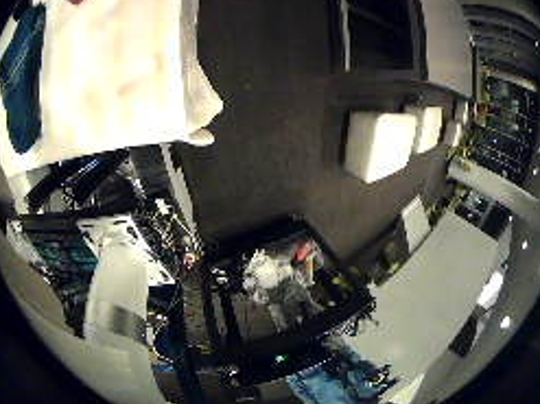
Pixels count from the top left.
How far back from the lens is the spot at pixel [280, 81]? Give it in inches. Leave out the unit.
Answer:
28.7
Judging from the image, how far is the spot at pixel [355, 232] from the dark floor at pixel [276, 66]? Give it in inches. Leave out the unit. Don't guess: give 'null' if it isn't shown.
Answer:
74.5
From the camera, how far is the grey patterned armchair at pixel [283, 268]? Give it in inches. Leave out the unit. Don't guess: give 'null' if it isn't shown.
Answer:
null
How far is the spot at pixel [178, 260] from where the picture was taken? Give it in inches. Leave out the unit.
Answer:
27.5
